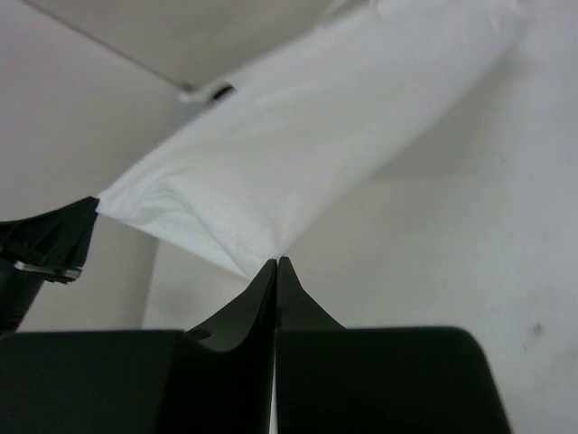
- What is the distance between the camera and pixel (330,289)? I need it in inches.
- Estimated at 16.9 in.
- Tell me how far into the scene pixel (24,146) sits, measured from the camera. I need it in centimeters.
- Looks like 68.3 cm.
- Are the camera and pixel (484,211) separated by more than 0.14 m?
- Yes
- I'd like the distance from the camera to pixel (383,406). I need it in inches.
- Pixel (383,406) sits about 1.2 in away.
